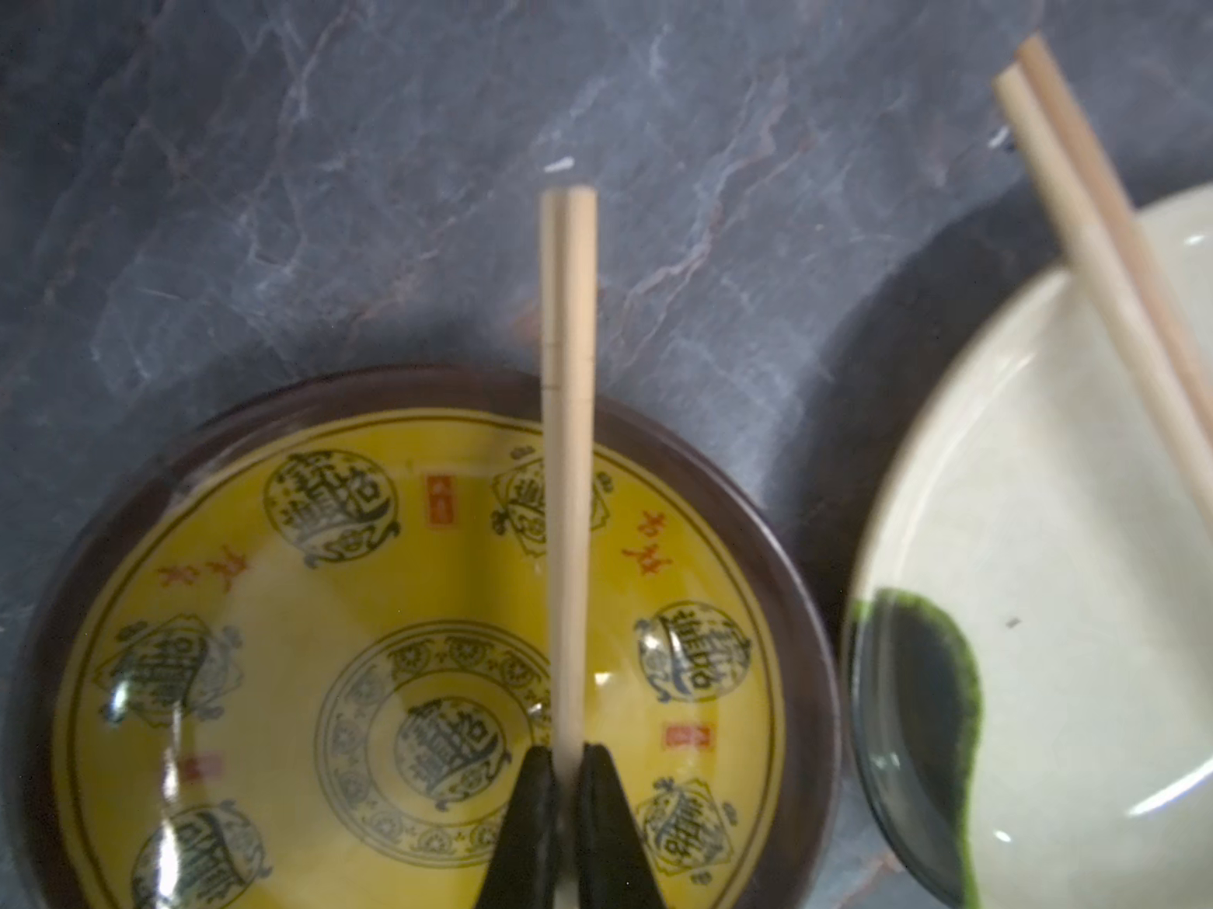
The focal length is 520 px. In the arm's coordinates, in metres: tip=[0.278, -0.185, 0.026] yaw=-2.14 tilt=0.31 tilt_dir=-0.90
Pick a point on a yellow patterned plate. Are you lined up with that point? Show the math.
Yellow patterned plate: pixel (275, 614)
Going straight down, the gripper lands at: (557, 714)
Offset right in the image ≈ -0.053 m
Offset up in the image ≈ 0.024 m
Image right, in the arm's axes = (cos(yaw), sin(yaw)) = (cos(-2.14), sin(-2.14)) = (-0.539, -0.842)
Image up, in the arm's axes = (-sin(yaw), cos(yaw)) = (0.842, -0.539)
Move = offset right · image right + offset up · image up = -0.053 · (-0.539, -0.842) + 0.024 · (0.842, -0.539) = (0.049, 0.032) m
Target = tip + move = (0.278, -0.185) + (0.049, 0.032) = (0.327, -0.153) m
Length of the move = √(0.049² + 0.032²) = 0.059 m
Lined up (within 0.02 m)? 0.059 ≥ 0.02, so no
